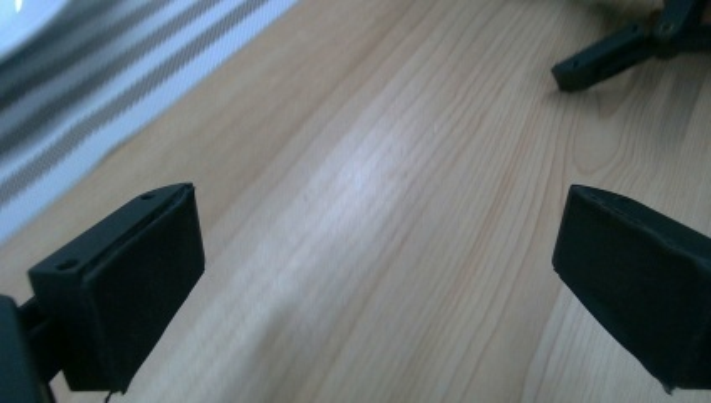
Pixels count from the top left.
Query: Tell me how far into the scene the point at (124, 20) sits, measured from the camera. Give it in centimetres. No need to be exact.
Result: ~21cm.
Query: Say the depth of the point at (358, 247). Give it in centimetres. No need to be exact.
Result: ~16cm.
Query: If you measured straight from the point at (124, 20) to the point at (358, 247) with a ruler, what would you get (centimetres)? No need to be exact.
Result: ~19cm.
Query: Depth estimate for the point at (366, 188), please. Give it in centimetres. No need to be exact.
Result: ~17cm.
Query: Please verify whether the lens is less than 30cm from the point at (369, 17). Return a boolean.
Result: True
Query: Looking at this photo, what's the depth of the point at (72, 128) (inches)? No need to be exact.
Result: ~7in.
